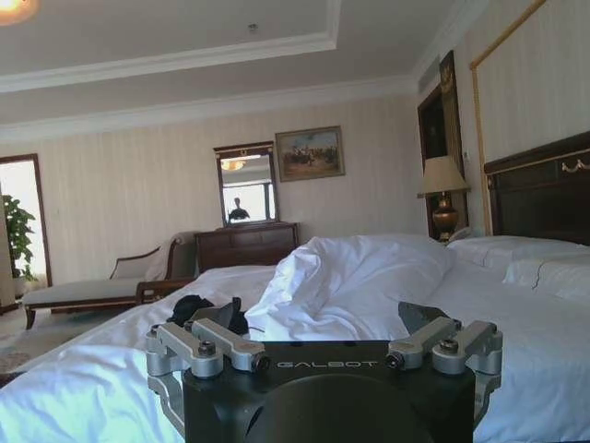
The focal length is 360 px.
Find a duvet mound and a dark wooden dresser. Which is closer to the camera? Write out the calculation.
Duvet mound: at (336, 290), depth ≈ 114.2 cm
Dark wooden dresser: at (265, 244), depth ≈ 399.0 cm
Comparison: 114.2 < 399.0
Answer: duvet mound
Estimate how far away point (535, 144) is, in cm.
210.8
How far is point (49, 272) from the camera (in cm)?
462.0
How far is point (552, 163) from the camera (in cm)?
190.4
